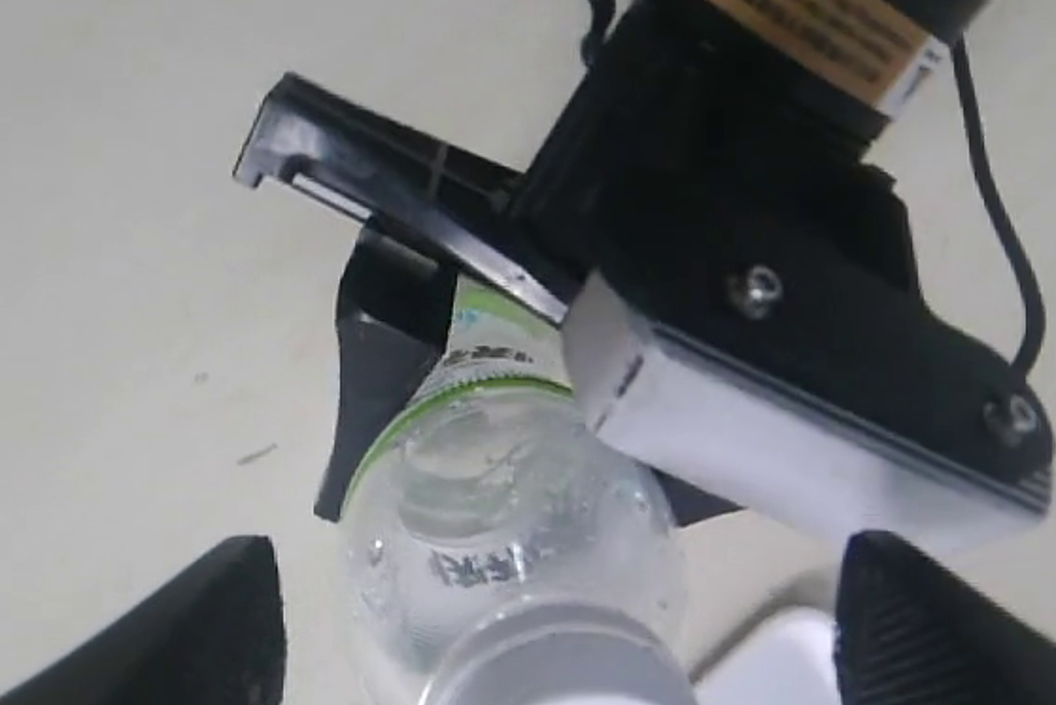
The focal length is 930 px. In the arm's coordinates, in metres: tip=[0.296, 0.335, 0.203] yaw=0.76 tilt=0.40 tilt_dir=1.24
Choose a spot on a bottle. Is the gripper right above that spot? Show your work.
Bottle: at (514, 588)
Spot straight below the gripper: (483, 511)
Offset right in the image ≈ 0.001 m
Offset up in the image ≈ -0.006 m
Image right, in the arm's axes = (cos(yaw), sin(yaw)) = (cos(0.76), sin(0.76)) = (0.725, 0.689)
Image up, in the arm's axes = (-sin(yaw), cos(yaw)) = (-0.689, 0.725)
Move = offset right × image right + offset up × image up = 0.001 × (0.725, 0.689) + (-0.006) × (-0.689, 0.725) = (0.005, -0.004) m
Target = tip + move = (0.296, 0.335) + (0.005, -0.004) = (0.301, 0.331) m
Distance to move = √(0.005² + (-0.004)²) = 0.006 m
Lined up (within 0.02 m)? 0.006 < 0.02, so yes
